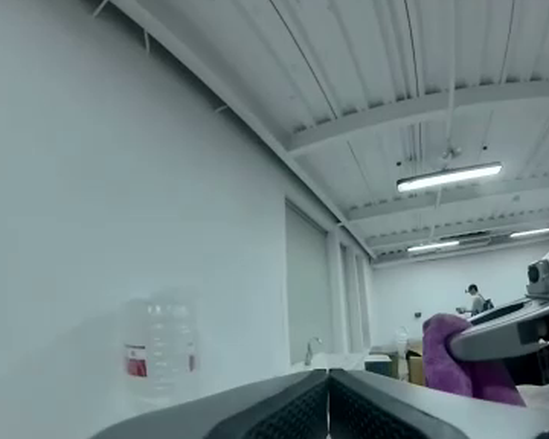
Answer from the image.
Q1. How far does the camera sit from point 319,67?
A1. ~5.7 ft

Q2. distance from camera to point 199,331?
A2. ~4.0 ft

Q3. How much farther from the viewer is point 186,148 than point 136,208?
A3. ~1.4 ft

Q4. Who's closer to the camera, point 327,227 or point 133,232?
A4. point 133,232

